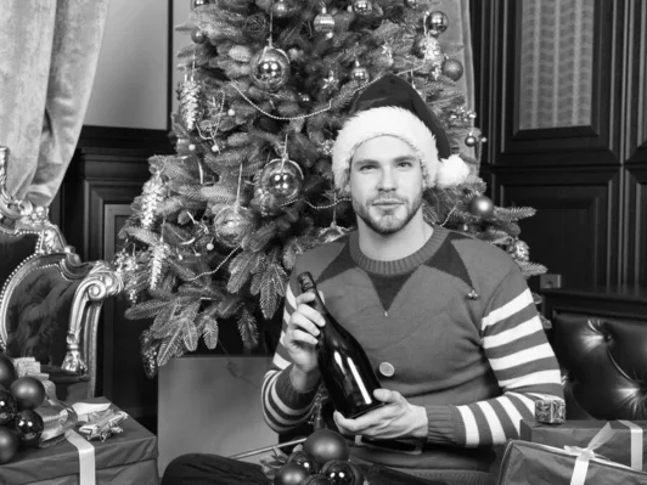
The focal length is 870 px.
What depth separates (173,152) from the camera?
3.57m

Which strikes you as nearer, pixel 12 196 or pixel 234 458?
pixel 234 458

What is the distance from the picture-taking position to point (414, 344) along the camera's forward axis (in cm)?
180

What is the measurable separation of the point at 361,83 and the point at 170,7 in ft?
4.74

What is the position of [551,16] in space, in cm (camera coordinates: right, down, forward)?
(95, -94, 366)

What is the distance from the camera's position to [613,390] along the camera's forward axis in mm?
2334

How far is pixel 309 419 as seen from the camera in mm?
2351

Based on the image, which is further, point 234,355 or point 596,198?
point 596,198

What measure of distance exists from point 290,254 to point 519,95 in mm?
1827

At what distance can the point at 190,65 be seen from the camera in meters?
2.67

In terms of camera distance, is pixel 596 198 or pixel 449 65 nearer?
pixel 449 65

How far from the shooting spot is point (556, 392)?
5.77 feet

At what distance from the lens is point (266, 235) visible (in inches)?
94.7

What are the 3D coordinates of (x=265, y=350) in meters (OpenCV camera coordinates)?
(-0.18, 0.34, 2.78)

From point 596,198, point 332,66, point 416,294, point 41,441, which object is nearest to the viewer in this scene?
point 41,441

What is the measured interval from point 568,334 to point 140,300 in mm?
1333

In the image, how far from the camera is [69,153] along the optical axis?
3.00 metres

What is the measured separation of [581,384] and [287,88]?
1.15 meters

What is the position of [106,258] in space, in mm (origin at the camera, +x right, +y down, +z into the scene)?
(-818, 60, 3280)

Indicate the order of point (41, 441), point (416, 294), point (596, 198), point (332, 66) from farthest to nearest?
point (596, 198) > point (332, 66) > point (416, 294) > point (41, 441)

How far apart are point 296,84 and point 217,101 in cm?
24

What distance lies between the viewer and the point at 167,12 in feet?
11.6

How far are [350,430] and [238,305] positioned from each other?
2.96 ft
